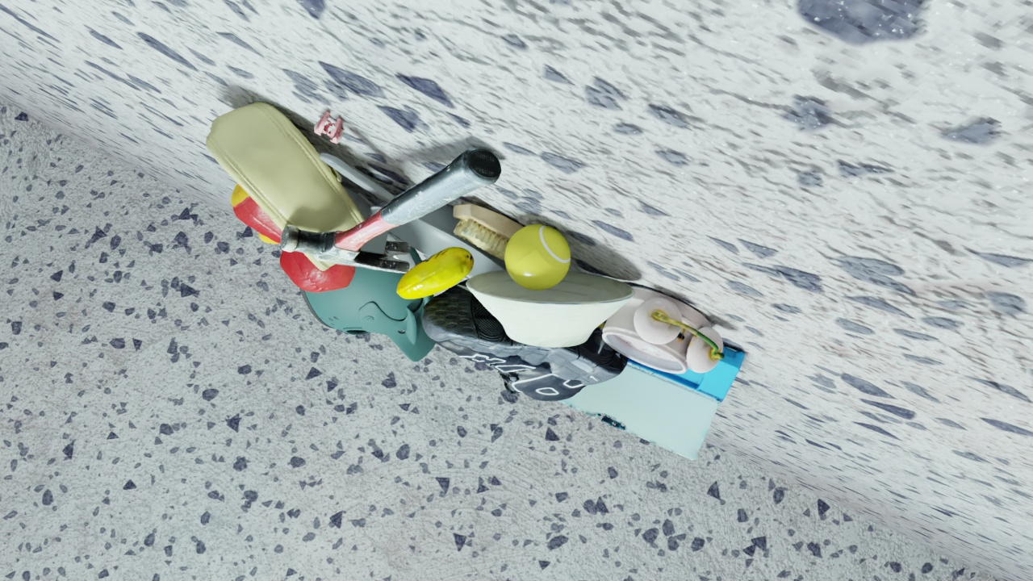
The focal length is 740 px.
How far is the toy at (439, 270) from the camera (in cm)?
81.9
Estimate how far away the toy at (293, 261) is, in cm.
109.8
